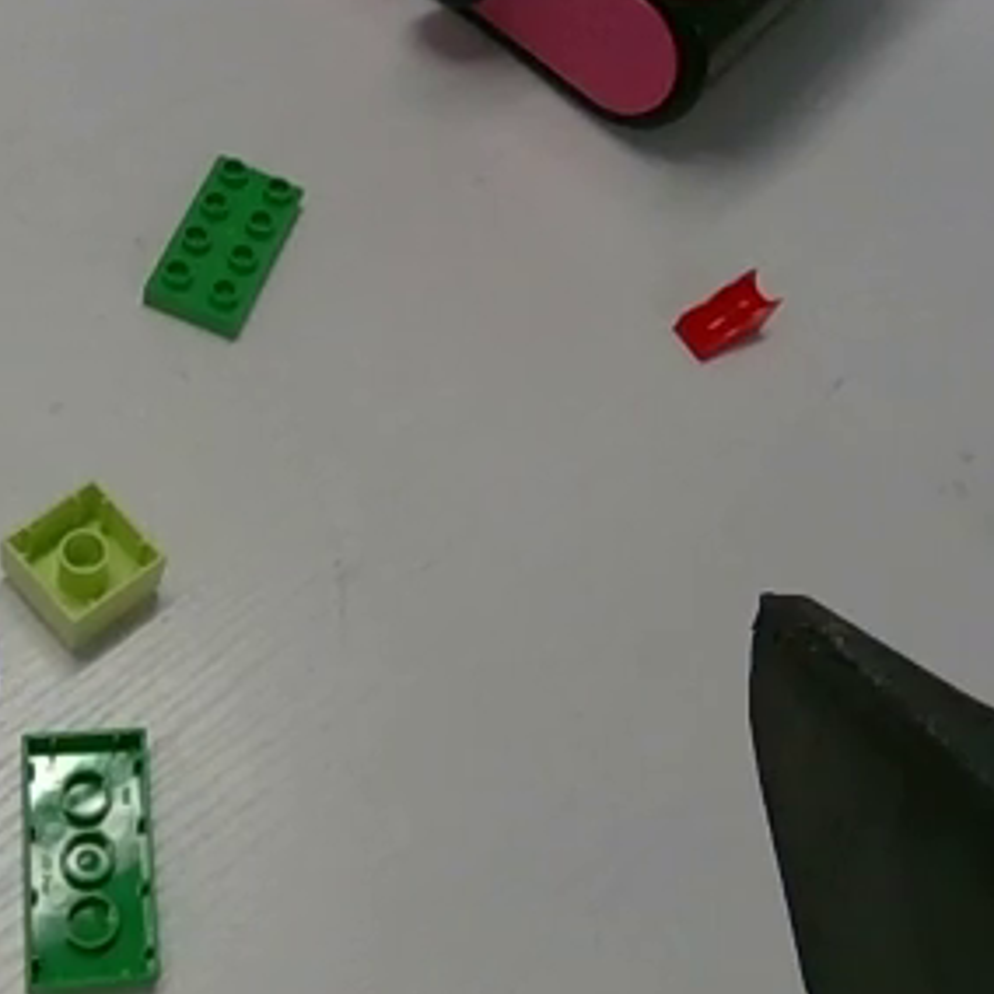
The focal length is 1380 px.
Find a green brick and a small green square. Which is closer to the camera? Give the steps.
Green brick: pixel (232, 236), depth ≈ 45.3 cm
Small green square: pixel (82, 568), depth ≈ 36.8 cm
Compare the depths: 36.8 < 45.3
Closer to the camera: small green square
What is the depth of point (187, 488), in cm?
41.3
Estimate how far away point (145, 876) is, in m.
0.350
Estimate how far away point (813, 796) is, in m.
0.124
